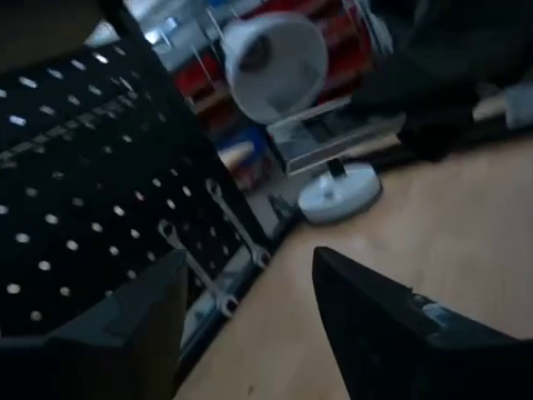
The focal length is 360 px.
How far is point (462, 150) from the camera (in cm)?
50.9
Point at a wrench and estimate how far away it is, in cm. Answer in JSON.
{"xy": [225, 300], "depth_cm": 44.0}
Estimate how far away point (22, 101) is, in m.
0.355
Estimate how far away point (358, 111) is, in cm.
18.2
